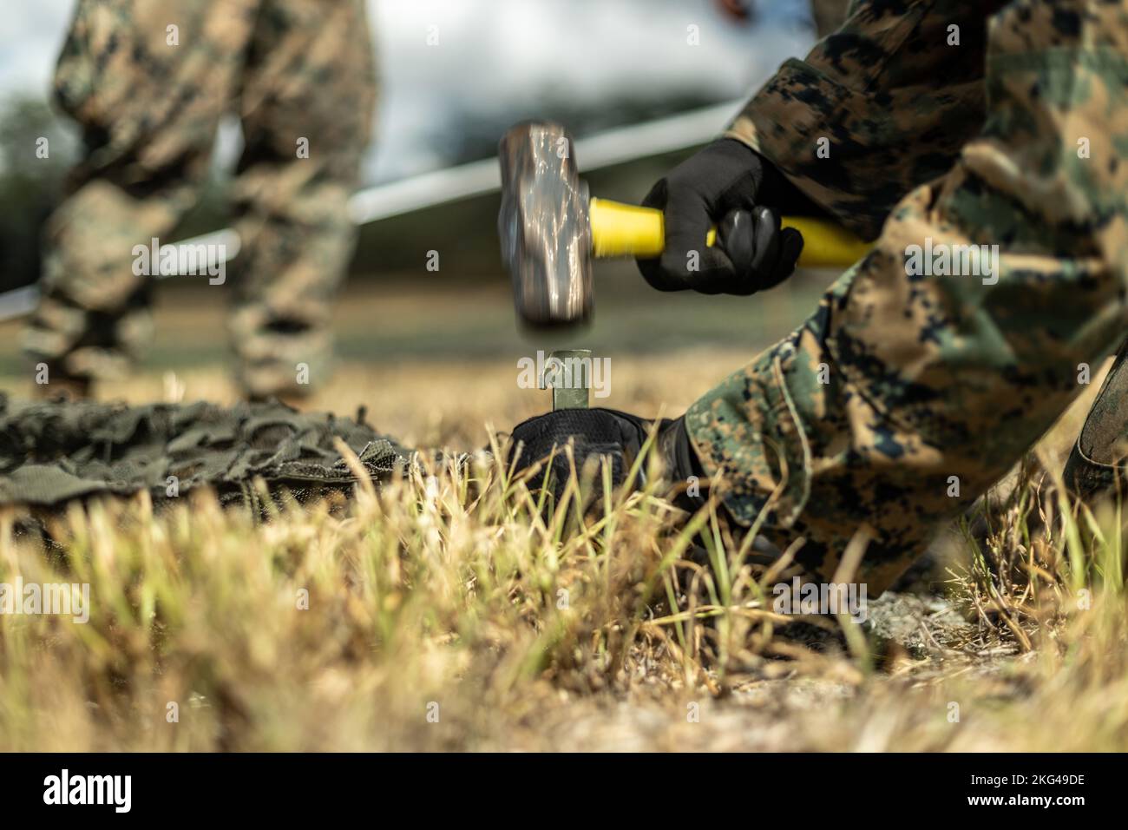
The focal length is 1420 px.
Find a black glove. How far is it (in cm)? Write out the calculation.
Pixel: (602, 443)
Opposite edges: (510, 436), (695, 457)
Size in pixels = sqrt((695 - 510)**2 + (457 - 436)**2) = 186 px
Actual size ~ 13.0 cm
Depth = focal length * actual size / size in pixels = 1420 * 13.0 / 186 = 99.2 cm
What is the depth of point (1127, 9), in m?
0.78
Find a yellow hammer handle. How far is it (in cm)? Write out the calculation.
Pixel: (652, 235)
Opposite edges: (591, 226), (868, 247)
Size in pixels = sqrt((868 - 591)**2 + (247 - 226)**2) = 278 px
Actual size ~ 20.2 cm
Depth = focal length * actual size / size in pixels = 1420 * 20.2 / 278 = 103.2 cm
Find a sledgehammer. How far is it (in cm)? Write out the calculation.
Pixel: (593, 227)
Opposite edges: (497, 217), (860, 258)
Size in pixels = sqrt((860 - 497)**2 + (258 - 217)**2) = 365 px
Actual size ~ 25.0 cm
Depth = focal length * actual size / size in pixels = 1420 * 25.0 / 365 = 97.3 cm
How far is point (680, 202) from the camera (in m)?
1.02
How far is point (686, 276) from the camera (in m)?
1.02
